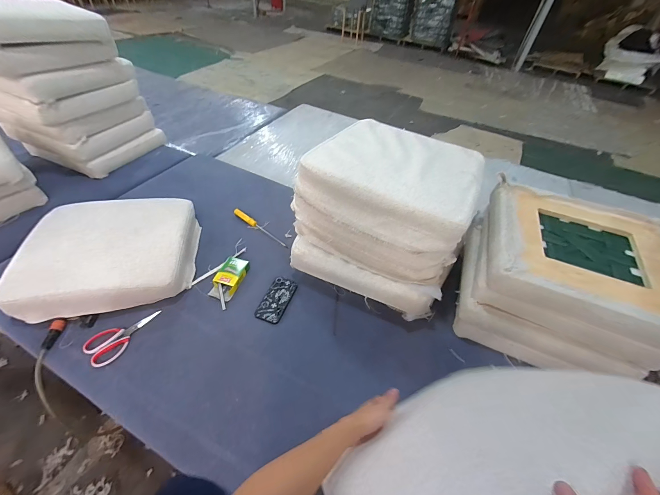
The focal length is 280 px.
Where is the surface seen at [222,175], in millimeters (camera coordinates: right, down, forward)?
(-532, -358, 1407)

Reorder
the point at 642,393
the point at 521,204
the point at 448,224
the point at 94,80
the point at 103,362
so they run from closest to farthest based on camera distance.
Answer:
the point at 642,393 → the point at 448,224 → the point at 103,362 → the point at 521,204 → the point at 94,80

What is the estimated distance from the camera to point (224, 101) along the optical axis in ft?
8.09

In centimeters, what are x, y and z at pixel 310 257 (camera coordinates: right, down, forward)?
(-5.8, 2.9, 86.7)

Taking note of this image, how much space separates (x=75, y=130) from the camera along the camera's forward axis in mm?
1154

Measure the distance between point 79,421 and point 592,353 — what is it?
1.93 meters

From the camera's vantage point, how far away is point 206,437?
0.65 meters

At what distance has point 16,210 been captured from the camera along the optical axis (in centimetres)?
107.3

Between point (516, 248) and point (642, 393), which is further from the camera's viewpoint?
point (516, 248)

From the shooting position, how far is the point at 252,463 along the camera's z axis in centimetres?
62.9

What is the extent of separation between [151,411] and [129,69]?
1393 mm

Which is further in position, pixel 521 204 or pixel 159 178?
pixel 159 178

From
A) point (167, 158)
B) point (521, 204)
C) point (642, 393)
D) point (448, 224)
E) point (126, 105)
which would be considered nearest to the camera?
point (642, 393)

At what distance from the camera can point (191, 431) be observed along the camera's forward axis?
65.1 centimetres

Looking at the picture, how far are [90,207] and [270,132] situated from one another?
141.5 cm

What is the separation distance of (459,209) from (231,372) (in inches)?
28.15

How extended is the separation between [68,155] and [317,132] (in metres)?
1.47

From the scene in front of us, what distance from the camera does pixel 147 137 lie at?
4.751ft

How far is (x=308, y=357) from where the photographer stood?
2.664 feet

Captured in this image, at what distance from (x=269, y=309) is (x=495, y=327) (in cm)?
66.0

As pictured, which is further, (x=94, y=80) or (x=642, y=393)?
(x=94, y=80)

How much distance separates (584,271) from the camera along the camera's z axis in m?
0.65

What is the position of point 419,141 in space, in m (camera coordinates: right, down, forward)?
(0.295, -0.349, 0.938)
